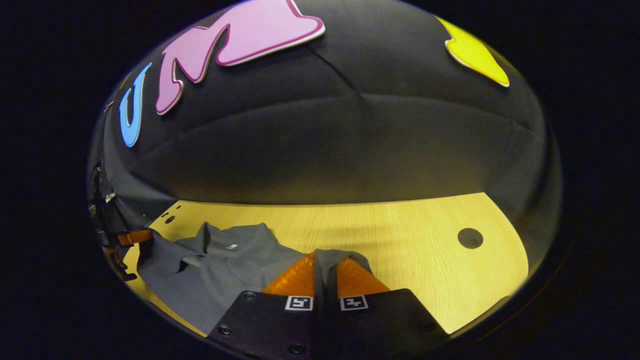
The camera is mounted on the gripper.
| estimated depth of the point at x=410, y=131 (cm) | 18.1 |
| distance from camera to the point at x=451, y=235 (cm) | 17.7 |
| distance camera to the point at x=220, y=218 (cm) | 34.5 |
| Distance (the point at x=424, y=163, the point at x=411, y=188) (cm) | 6.2 |
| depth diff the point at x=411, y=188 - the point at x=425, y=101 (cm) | 10.8 |
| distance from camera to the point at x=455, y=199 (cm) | 24.3 |
